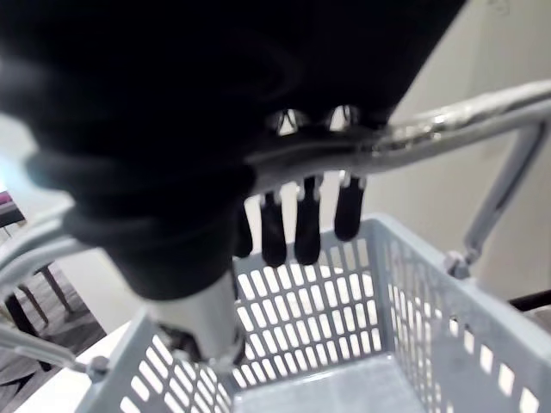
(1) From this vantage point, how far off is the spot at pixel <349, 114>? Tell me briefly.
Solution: Maybe 78mm.
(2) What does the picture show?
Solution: A black robot gripper with finger-like tips is at the metal handle of a grey plastic basket with slotted sides, with a pale wall behind.
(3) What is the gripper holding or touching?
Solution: It appears to be gripping the shiny metal handle of the basket.
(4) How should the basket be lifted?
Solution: Grip the metal handle firmly and lift straight up slowly, keeping the basket level so it doesn't swing.
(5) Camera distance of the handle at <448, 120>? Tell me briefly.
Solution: Depth: 73mm.
